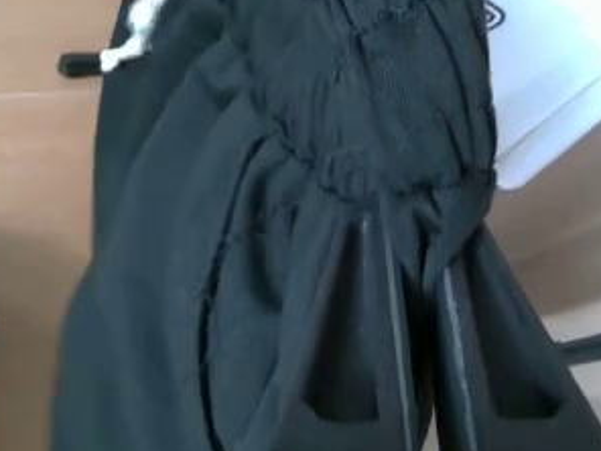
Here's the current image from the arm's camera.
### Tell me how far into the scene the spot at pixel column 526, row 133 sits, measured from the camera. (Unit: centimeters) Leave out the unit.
71.4

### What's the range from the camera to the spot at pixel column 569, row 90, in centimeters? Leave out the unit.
67.1

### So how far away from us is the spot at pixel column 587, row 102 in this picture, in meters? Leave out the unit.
0.660

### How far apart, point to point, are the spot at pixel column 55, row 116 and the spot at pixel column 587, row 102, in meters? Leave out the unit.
0.963

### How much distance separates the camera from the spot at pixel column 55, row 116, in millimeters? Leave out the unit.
1260

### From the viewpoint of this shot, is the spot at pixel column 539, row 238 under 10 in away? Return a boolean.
false

